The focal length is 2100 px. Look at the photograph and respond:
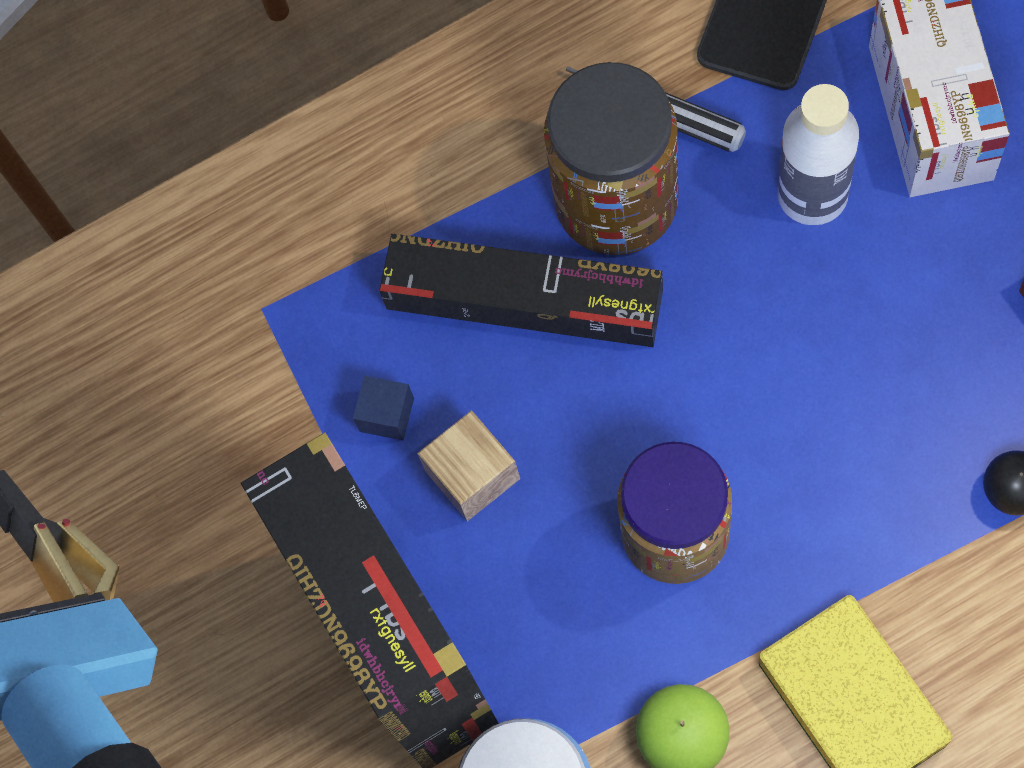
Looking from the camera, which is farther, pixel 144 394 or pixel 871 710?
pixel 144 394

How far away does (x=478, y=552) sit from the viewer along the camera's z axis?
1.42m

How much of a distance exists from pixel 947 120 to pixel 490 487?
0.39 metres

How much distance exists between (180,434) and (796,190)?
456 millimetres

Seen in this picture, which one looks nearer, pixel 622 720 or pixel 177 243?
pixel 622 720

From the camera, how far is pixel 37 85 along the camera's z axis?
100.68 inches

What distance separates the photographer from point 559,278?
4.689ft

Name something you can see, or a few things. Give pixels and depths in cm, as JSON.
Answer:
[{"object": "box", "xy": [522, 290], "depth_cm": 142.9}, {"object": "bottle", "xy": [818, 156], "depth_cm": 136.8}]

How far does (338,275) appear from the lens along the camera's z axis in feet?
4.88

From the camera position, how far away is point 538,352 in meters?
1.46

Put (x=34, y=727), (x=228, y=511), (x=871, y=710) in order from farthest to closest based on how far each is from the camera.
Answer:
(x=228, y=511)
(x=871, y=710)
(x=34, y=727)

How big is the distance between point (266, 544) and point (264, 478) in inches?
8.86

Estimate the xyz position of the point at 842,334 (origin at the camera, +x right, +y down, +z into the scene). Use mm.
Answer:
(227, -34, 1442)

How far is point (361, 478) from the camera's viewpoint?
1.44 m

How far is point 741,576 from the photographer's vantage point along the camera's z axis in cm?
139.5

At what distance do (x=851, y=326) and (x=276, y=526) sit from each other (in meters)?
0.46

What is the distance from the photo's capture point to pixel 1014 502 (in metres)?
1.36

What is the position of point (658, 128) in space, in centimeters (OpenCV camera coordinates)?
(9.4, -16.4, 135.0)
